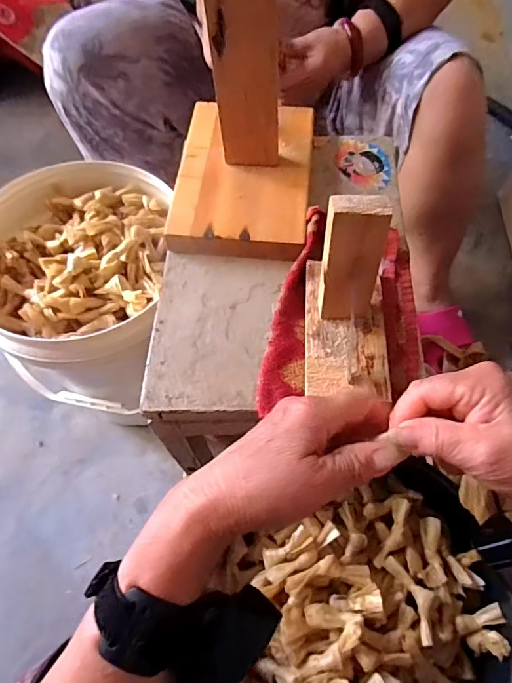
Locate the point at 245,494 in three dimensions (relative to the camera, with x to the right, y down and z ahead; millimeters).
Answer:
(-5, 81, 247)

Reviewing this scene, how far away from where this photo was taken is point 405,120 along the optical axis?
2.109 feet

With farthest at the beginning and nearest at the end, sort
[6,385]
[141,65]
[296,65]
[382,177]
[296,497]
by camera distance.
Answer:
[6,385] > [141,65] > [296,65] > [382,177] > [296,497]

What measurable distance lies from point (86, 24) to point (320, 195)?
470 millimetres

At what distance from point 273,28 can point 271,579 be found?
0.49m

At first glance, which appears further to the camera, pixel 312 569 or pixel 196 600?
pixel 312 569

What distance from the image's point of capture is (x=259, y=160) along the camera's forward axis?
50.3cm

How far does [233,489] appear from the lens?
9.81 inches

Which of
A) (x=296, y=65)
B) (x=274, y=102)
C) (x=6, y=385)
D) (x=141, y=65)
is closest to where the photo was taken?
(x=274, y=102)

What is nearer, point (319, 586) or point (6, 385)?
point (319, 586)

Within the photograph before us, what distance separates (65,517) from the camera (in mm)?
820

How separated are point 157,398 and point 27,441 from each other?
0.59 m

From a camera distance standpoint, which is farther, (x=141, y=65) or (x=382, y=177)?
(x=141, y=65)

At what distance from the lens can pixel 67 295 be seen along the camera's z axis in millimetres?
627

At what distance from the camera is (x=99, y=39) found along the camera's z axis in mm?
726

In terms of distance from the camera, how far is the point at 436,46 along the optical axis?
2.000 ft

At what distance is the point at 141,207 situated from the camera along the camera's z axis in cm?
70.8

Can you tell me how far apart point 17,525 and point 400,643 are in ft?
2.17

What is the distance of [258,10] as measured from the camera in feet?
1.29

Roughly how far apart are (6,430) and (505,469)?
0.89m

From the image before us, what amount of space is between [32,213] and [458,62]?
608mm

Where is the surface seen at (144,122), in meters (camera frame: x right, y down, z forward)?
(-0.176, -0.353, 0.790)

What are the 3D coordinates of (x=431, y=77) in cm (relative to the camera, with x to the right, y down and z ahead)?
(22.4, -33.3, 58.6)
